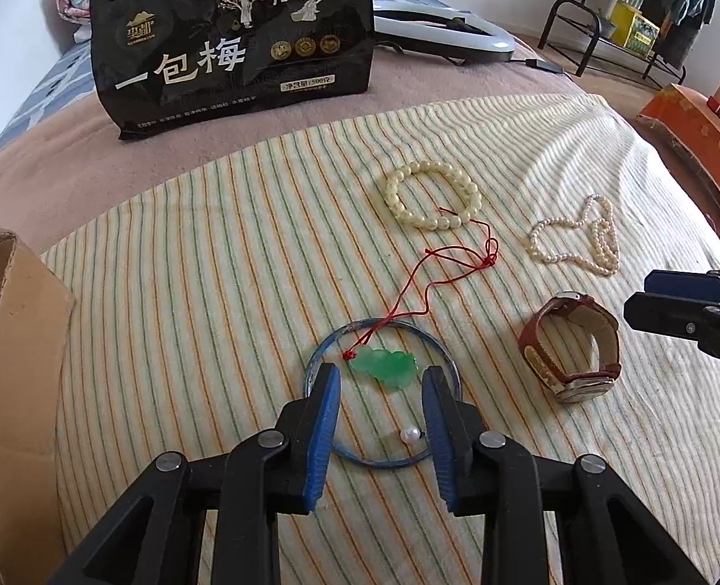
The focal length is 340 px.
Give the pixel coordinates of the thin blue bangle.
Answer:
(321, 346)

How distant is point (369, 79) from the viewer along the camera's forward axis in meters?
0.285

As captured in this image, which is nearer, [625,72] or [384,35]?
[384,35]

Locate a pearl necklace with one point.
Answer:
[576, 241]

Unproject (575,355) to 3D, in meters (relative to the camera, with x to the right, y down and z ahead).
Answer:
(0.118, 0.035, 0.160)

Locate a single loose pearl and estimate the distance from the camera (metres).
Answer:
[408,435], 0.138 metres

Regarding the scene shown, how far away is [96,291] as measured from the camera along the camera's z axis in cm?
16.0

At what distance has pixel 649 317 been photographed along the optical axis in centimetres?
11.9

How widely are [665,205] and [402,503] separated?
366mm

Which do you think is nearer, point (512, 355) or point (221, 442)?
point (221, 442)

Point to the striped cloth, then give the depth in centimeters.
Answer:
[211,249], 17.7 centimeters

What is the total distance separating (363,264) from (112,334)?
14.4cm

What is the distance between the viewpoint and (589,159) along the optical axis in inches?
9.91

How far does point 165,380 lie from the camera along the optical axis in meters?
0.141

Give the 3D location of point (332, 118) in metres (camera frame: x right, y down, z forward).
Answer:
(-0.023, -0.138, 0.248)

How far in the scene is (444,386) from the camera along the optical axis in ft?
0.339

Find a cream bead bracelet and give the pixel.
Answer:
(435,194)

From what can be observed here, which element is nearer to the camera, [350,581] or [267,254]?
[350,581]

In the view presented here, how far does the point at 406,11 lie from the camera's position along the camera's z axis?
1.368 feet

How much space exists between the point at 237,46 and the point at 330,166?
137mm

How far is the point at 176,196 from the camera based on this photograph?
195mm

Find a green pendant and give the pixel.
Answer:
[385,366]

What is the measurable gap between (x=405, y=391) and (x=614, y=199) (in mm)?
247
